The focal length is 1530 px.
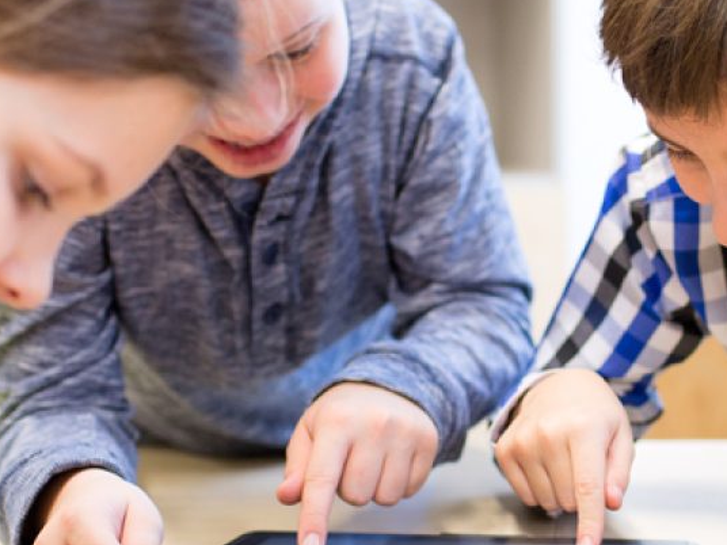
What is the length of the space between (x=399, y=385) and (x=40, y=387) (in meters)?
0.27

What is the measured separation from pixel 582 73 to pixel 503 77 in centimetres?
37

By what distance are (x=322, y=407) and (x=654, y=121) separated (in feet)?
0.98

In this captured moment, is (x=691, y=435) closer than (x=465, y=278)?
No

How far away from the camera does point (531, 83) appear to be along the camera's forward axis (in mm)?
2398

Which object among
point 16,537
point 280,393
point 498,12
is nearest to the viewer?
point 16,537

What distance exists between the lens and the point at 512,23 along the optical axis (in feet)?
8.28

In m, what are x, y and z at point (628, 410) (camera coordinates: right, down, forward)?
(0.21, 0.11, 1.23)

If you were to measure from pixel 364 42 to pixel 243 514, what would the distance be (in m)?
0.42

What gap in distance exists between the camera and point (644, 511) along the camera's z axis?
1.07 meters

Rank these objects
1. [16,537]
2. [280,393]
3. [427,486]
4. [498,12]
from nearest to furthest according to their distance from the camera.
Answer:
[16,537], [427,486], [280,393], [498,12]

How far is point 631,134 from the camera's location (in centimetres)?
226

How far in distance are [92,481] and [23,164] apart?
36 cm

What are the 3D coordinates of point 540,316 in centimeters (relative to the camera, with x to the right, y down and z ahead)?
(26, 6, 222)

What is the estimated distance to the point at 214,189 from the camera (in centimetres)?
129

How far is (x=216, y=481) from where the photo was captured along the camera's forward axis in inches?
47.9

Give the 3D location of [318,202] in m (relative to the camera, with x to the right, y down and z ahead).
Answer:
(-0.04, -0.06, 1.32)

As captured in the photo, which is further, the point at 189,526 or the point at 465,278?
the point at 465,278

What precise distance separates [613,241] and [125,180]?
61cm

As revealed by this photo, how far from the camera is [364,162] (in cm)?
130

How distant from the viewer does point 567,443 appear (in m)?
1.02

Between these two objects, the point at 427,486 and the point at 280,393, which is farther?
the point at 280,393

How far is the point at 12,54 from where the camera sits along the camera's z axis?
637mm
